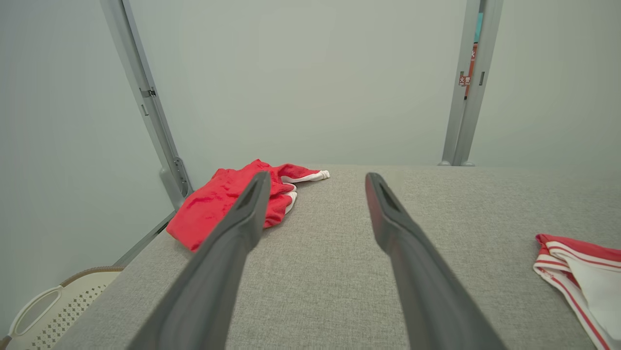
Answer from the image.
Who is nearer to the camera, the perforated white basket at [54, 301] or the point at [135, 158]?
The perforated white basket at [54, 301].

